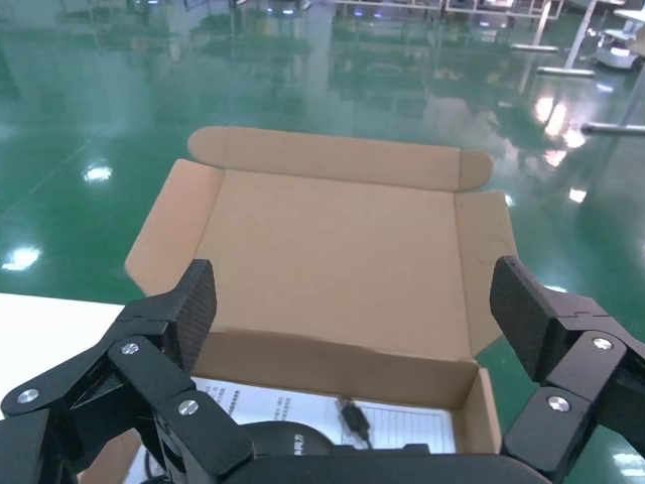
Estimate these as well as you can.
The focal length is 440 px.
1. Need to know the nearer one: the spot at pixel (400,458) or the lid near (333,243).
the spot at pixel (400,458)
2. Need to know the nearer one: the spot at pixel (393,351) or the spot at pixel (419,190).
the spot at pixel (393,351)
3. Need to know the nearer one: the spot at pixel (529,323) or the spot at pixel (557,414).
the spot at pixel (557,414)
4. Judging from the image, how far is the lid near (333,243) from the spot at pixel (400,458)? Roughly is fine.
32 centimetres
